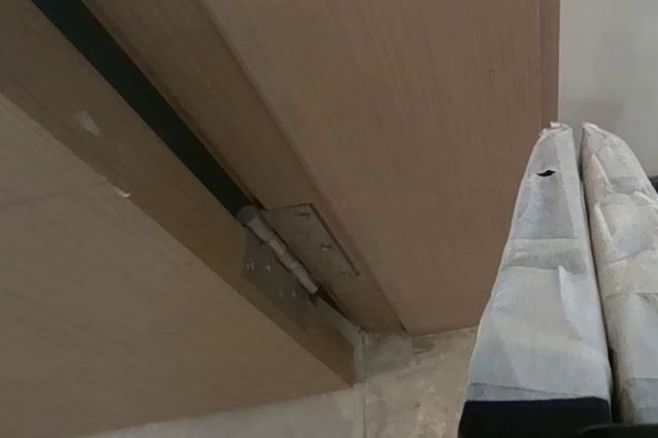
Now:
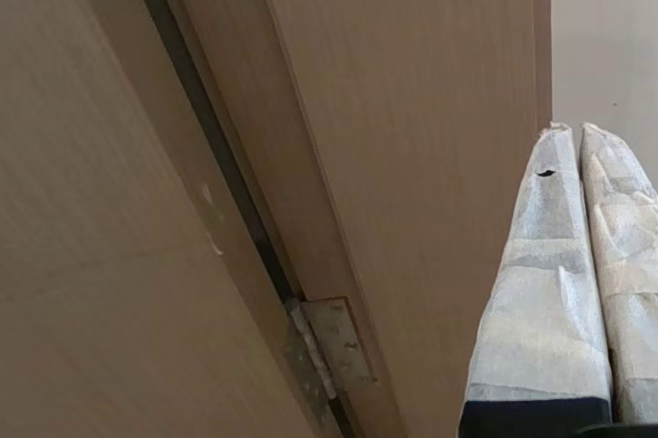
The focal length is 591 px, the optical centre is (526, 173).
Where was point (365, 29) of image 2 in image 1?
out of view
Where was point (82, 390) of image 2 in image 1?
[13, 322]
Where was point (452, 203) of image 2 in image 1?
[428, 108]
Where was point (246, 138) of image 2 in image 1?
[134, 33]
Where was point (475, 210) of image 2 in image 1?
[458, 114]
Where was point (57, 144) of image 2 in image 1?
out of view
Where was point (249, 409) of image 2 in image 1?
[215, 326]
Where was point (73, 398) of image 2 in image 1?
[6, 329]
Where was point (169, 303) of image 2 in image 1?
[80, 245]
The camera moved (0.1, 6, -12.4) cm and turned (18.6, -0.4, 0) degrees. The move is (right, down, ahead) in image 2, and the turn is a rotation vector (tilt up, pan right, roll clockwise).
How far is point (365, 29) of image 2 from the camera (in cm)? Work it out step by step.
Same point in image 1: out of view, so can't triangulate
Estimated depth ≈ 41.2 cm
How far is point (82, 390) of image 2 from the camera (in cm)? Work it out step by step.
Same point in image 1: (13, 322)
Lens distortion: too large to triangulate
Estimated depth ≈ 51.3 cm
